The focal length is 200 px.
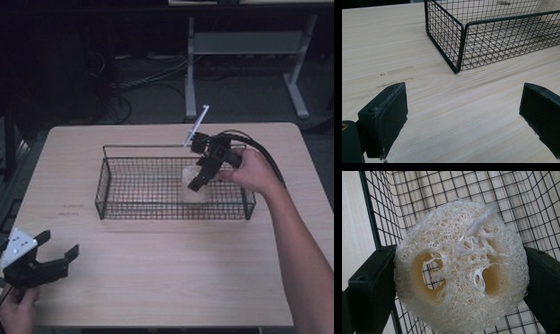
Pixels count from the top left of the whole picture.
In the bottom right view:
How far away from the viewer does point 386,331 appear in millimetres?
210

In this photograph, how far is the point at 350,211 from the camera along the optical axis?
218 millimetres

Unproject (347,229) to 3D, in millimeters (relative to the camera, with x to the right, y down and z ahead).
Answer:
(-119, -26, 217)

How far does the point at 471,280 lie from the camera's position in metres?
0.074

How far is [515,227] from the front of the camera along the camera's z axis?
8.25 inches

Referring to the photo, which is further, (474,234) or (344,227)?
(344,227)

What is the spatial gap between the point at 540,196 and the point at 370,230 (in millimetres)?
182

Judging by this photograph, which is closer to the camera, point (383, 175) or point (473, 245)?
point (473, 245)

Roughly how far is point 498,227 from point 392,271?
0.153 ft

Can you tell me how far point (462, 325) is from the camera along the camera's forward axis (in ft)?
0.251

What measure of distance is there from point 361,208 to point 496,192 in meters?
0.153

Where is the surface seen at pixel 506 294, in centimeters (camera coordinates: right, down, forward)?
(2.1, 1.6, 7.7)

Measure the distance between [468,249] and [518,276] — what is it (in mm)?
24

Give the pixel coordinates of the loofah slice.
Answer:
(460,266)

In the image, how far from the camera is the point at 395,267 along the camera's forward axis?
8.2 centimetres

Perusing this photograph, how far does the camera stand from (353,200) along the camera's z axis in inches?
8.59

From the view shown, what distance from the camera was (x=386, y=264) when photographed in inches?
2.97
